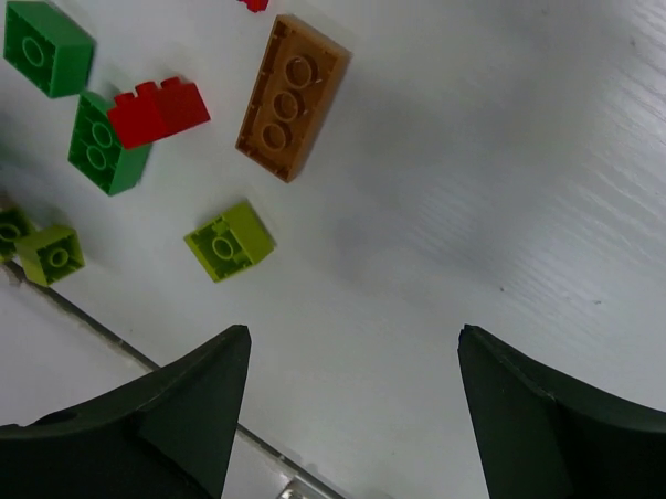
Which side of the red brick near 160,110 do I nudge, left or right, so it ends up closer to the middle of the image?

left

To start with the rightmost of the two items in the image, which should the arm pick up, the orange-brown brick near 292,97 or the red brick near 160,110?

the orange-brown brick

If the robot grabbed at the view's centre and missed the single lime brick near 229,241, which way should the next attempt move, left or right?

left

